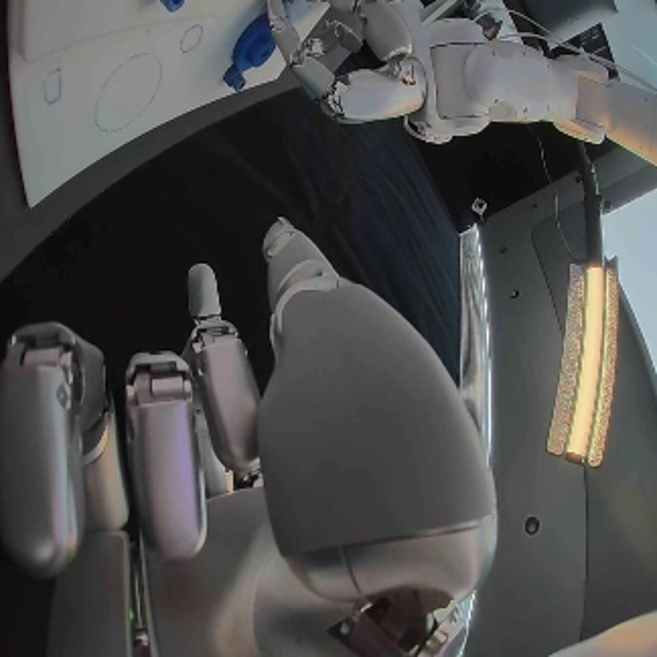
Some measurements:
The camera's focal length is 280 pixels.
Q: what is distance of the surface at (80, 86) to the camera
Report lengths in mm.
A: approximately 92 mm
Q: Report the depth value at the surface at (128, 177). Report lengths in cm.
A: approximately 24.5 cm
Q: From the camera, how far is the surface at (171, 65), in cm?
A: approximately 15.7 cm
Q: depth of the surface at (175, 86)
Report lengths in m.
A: approximately 0.183 m
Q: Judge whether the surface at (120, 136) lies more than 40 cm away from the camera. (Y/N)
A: N
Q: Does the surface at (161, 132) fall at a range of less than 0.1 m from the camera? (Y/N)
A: N
